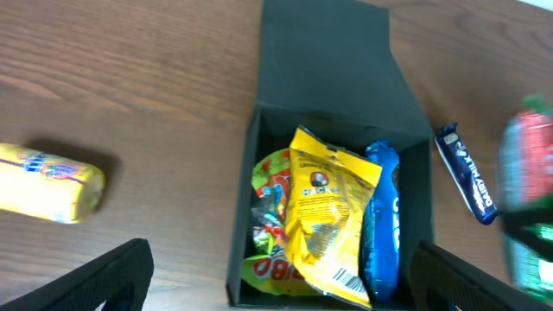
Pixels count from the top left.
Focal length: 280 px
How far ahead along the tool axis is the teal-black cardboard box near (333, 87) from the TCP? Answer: 252 mm
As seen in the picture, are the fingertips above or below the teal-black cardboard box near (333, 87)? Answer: below
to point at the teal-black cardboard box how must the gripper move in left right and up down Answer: 62 mm right, 1 mm up
